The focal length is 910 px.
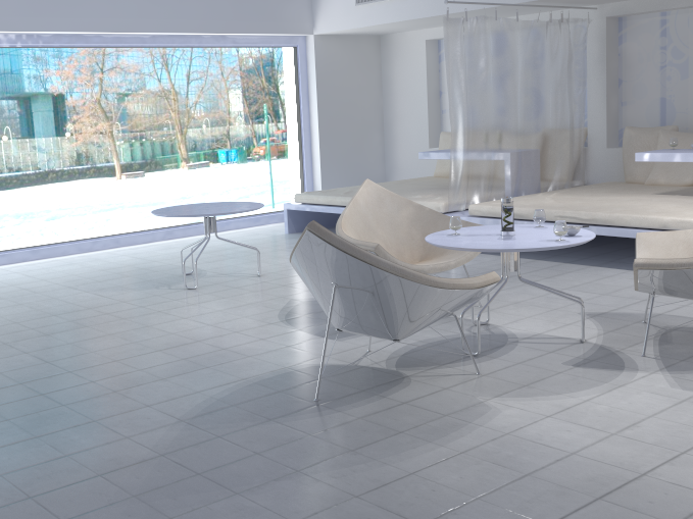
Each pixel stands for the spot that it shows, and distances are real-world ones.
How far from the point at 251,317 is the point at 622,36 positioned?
4937 mm

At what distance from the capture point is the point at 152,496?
2.92 m

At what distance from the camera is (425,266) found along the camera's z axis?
5114 millimetres

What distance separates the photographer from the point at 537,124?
25.9ft

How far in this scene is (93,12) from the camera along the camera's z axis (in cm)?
799

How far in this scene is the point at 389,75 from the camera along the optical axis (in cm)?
1037

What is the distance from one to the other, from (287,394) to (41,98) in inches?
268

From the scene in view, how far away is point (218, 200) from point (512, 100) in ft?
15.5

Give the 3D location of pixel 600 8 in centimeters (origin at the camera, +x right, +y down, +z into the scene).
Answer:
(230, -227, 830)

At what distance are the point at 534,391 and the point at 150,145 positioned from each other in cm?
759

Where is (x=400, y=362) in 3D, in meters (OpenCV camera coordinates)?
(0.25, 0.49, 4.32)

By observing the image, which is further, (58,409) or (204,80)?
(204,80)

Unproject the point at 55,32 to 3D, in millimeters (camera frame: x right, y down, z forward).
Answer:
(-2554, -1999, 7781)

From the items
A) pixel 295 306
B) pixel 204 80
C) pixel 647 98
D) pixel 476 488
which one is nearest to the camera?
pixel 476 488

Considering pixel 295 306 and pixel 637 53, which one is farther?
pixel 637 53

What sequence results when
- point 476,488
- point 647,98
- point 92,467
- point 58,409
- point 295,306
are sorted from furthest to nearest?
point 647,98
point 295,306
point 58,409
point 92,467
point 476,488

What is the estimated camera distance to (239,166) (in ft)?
37.4

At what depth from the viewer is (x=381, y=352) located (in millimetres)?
4512

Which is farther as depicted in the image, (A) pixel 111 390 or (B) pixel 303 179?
(B) pixel 303 179

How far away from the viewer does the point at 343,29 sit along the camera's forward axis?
937 cm

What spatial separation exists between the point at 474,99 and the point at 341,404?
417cm

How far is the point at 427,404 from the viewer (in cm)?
371

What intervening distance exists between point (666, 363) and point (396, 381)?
3.99 feet
